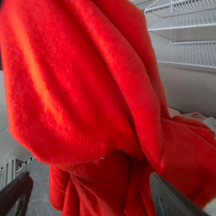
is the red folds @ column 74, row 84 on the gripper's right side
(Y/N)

N

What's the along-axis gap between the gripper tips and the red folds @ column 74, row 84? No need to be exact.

2 centimetres

